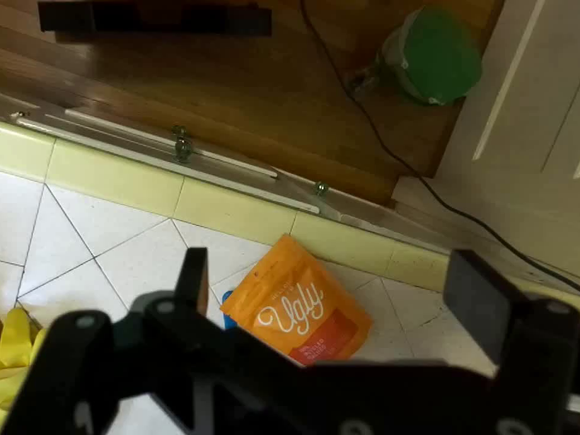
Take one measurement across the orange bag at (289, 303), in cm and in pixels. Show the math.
Physical span ≈ 16.7 cm
Opposite edges: (252, 269), (348, 357)
Apparent span = √((348 - 252)² + (357 - 269)²) = 130 px
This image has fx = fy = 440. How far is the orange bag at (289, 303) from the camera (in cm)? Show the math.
Distance = focal length × physical span / apparent span = 440 × 16.7 / 130 = 56.5 cm
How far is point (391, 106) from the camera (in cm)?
148.1
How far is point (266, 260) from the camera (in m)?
0.57
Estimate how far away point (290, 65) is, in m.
1.40
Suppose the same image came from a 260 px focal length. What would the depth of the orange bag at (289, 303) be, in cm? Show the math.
Distance = focal length × physical span / apparent span = 260 × 16.7 / 130 = 33.4 cm
